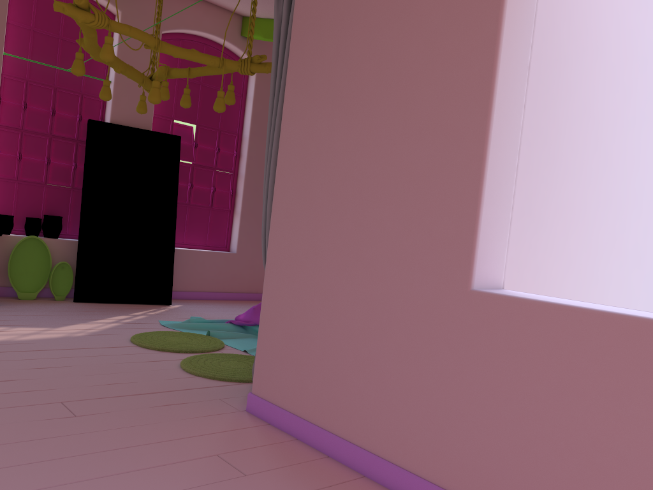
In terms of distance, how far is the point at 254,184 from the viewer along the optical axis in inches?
337

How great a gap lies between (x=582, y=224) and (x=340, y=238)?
131 centimetres

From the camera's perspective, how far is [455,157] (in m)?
2.36

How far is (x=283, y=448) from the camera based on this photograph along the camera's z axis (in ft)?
9.23

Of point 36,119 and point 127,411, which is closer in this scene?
point 127,411

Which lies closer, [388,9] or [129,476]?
[129,476]

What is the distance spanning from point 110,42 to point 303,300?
240cm

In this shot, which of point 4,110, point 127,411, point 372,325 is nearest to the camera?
point 372,325

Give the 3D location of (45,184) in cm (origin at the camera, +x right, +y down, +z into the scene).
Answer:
(-340, -81, 684)

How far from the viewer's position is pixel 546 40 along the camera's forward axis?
261 cm

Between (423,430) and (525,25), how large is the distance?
5.72 feet

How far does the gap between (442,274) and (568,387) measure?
0.66 m

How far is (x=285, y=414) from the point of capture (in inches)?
120

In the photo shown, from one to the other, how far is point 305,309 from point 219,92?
7.78 feet

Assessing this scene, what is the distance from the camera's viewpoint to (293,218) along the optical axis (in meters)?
3.15

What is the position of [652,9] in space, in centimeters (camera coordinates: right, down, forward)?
(194, -144, 337)

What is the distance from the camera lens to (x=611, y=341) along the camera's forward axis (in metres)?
1.85

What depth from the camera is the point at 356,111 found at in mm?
2829

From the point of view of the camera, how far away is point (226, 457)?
2.62m

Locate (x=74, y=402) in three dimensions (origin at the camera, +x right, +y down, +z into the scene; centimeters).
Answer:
(-140, 84, 315)

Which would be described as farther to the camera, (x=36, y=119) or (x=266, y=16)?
(x=266, y=16)

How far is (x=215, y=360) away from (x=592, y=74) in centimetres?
322

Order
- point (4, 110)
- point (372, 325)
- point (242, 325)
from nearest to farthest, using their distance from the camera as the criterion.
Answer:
point (372, 325), point (242, 325), point (4, 110)
